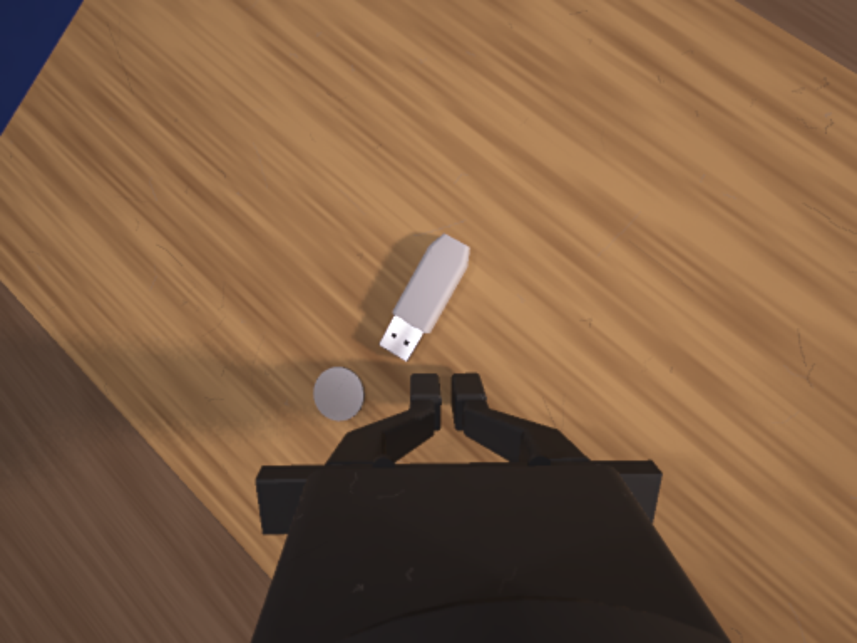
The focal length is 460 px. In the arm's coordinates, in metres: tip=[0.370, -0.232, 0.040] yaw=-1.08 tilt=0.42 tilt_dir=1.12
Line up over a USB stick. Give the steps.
USB stick: pixel (425, 295)
Spot straight below the gripper: (448, 387)
Offset right in the image ≈ -0.006 m
Offset up in the image ≈ 0.033 m
Image right, in the arm's axes = (cos(yaw), sin(yaw)) = (cos(-1.08), sin(-1.08)) = (0.471, -0.882)
Image up, in the arm's axes = (-sin(yaw), cos(yaw)) = (0.882, 0.471)
Move = offset right × image right + offset up × image up = -0.006 × (0.471, -0.882) + 0.033 × (0.882, 0.471) = (0.026, 0.021) m
New position = tip + move = (0.370, -0.232) + (0.026, 0.021) = (0.396, -0.211) m
Distance to move = √(0.026² + 0.021²) = 0.033 m
Lined up before moving (within 0.02 m)? 0.033 ≥ 0.02, so no
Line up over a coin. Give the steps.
Coin: pixel (338, 394)
Spot straight below the gripper: (448, 387)
Offset right in the image ≈ -0.041 m
Offset up in the image ≈ -0.003 m
Image right, in the arm's axes = (cos(yaw), sin(yaw)) = (cos(-1.08), sin(-1.08)) = (0.471, -0.882)
Image up, in the arm's axes = (-sin(yaw), cos(yaw)) = (0.882, 0.471)
Move = offset right × image right + offset up × image up = -0.041 × (0.471, -0.882) + (-0.003) × (0.882, 0.471) = (-0.022, 0.035) m
New position = tip + move = (0.370, -0.232) + (-0.022, 0.035) = (0.348, -0.197) m
Distance to move = √((-0.022)² + 0.035²) = 0.041 m
Lined up before moving (within 0.02 m)? 0.041 ≥ 0.02, so no
